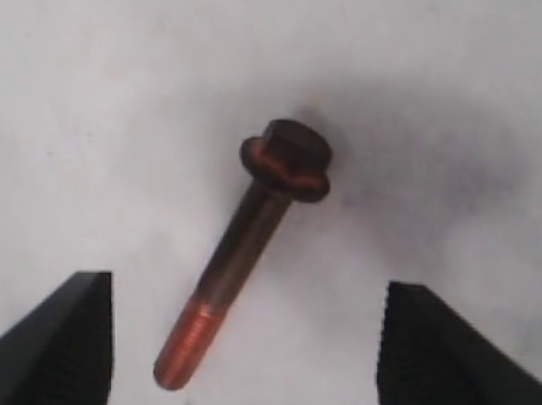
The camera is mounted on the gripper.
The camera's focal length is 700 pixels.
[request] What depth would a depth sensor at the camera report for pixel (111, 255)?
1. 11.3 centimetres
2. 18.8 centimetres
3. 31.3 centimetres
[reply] 2.
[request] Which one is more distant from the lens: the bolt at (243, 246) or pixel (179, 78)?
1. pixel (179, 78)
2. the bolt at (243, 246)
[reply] 1.
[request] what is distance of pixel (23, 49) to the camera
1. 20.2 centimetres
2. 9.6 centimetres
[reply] 1.
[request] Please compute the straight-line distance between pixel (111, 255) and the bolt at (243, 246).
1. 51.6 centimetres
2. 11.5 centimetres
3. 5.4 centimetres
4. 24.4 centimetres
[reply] 3.
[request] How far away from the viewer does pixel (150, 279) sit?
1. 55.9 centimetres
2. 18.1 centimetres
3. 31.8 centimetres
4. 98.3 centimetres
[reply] 2.
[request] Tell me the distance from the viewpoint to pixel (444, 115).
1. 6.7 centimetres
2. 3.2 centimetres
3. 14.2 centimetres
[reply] 3.
